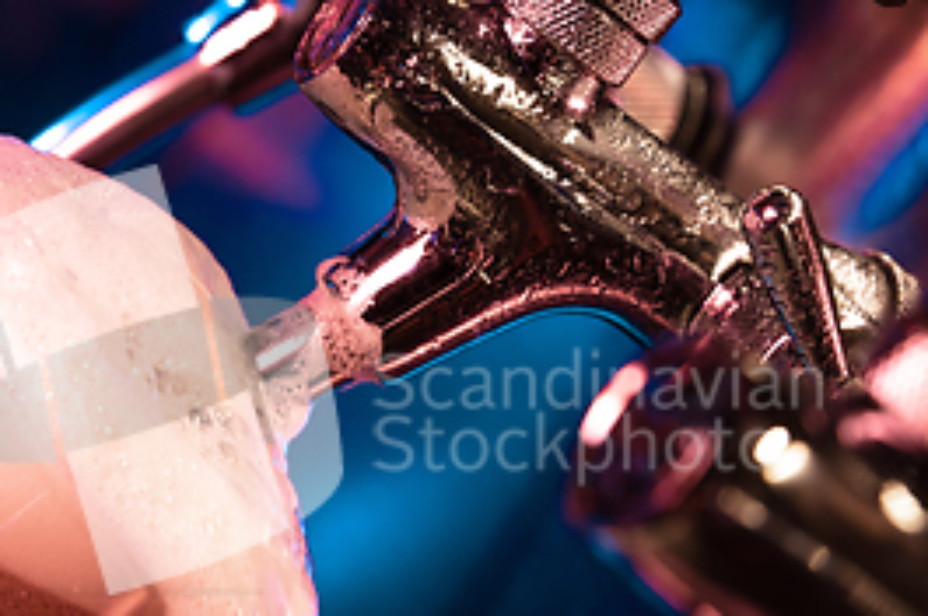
the tap lever len:
3 centimeters.
true width of the tap lever:
1 centimeter.
